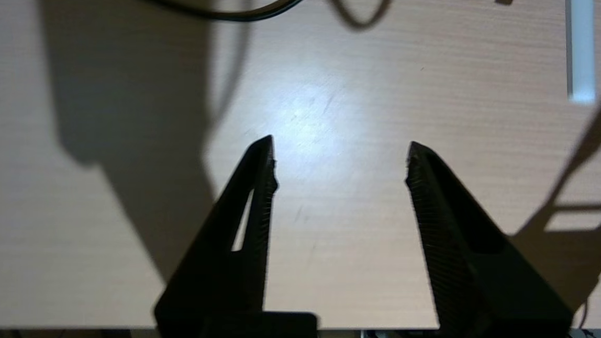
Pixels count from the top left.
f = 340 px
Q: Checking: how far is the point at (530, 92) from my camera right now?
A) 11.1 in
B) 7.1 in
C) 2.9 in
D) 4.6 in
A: A
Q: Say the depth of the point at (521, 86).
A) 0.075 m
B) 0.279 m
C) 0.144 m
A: B
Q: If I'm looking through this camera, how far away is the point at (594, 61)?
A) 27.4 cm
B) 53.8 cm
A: A
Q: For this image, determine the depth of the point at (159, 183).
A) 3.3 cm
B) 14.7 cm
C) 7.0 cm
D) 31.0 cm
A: D
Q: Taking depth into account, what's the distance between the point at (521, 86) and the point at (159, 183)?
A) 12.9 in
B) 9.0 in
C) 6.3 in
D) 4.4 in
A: A
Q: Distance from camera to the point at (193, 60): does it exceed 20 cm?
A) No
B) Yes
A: B
